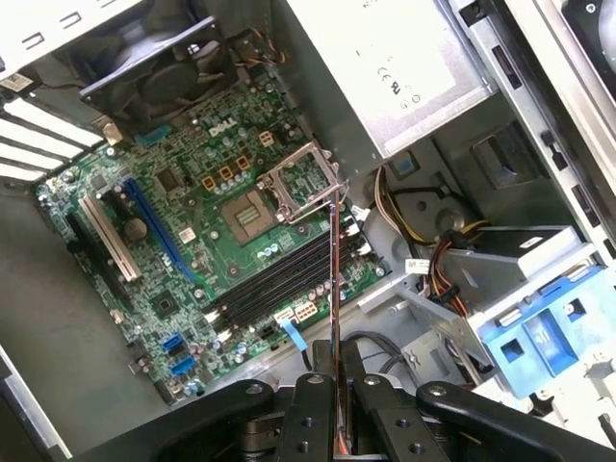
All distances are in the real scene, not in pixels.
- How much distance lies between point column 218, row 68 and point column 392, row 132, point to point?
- About 13.8 cm.
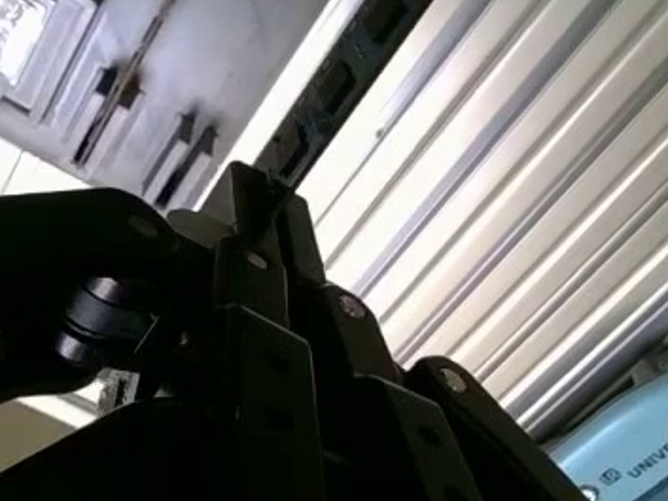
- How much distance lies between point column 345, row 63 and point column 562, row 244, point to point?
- About 22.6 cm.
